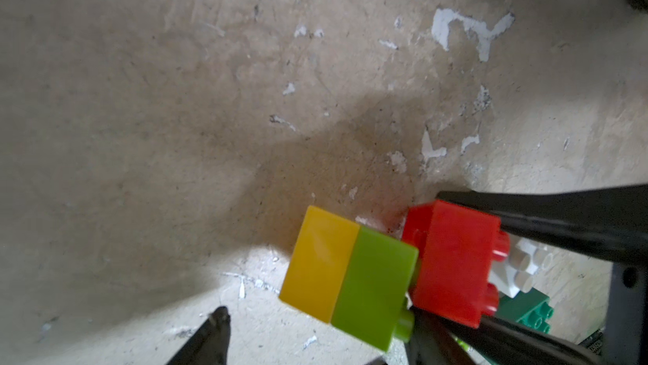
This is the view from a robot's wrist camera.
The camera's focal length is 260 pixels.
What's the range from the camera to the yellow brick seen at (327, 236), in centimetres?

About 8.8 centimetres from the camera.

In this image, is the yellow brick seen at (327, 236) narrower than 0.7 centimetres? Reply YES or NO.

NO

